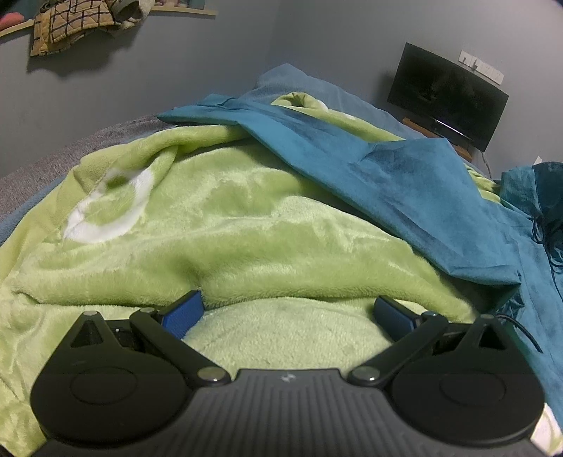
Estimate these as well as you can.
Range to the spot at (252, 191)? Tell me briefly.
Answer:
The spot at (252, 191) is at a depth of 21.0 cm.
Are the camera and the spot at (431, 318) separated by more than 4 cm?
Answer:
yes
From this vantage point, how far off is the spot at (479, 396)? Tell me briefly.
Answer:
From the lens, the spot at (479, 396) is about 4.2 cm away.
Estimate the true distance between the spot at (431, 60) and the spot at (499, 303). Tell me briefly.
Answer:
distance from the spot at (431, 60) to the spot at (499, 303) is roughly 186.4 cm
